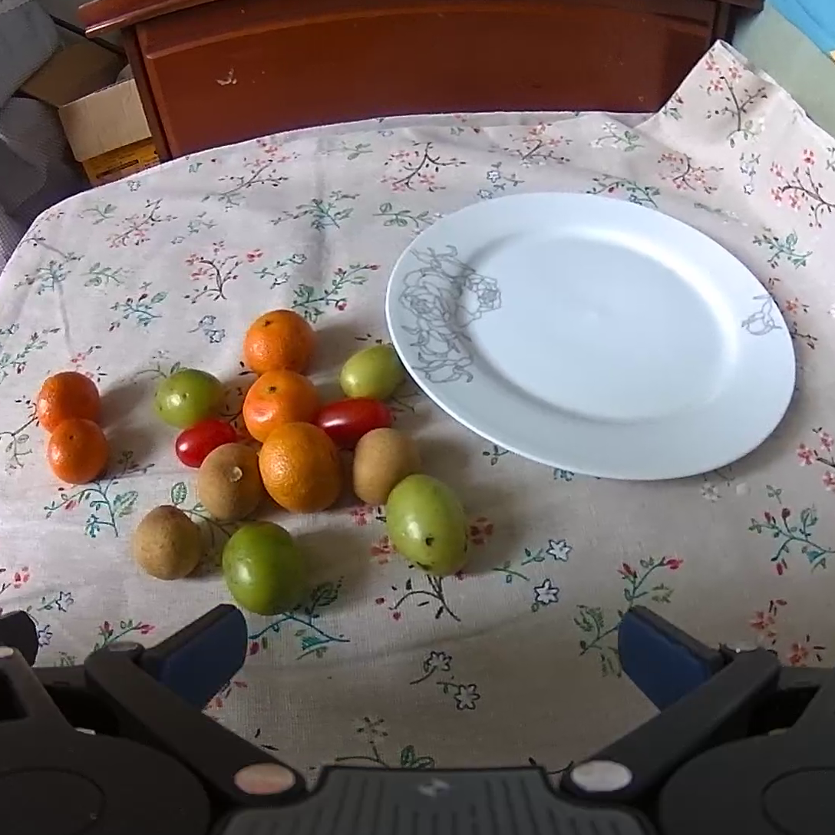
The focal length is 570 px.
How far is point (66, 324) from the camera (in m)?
0.294
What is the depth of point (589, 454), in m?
0.216
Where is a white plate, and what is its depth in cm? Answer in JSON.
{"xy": [595, 336], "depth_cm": 26.1}
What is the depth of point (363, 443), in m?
0.212
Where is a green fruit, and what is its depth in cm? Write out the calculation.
Position in the image: (424, 513)
Endpoints: (424, 475), (428, 573)
Size in the image = √((428 − 424)² + (573 − 475)²) = 98 px
Physical size ≈ 3.4 cm
Depth = focal length × physical size ÷ size in the image = 570 × 3.4 ÷ 98 = 19.8 cm
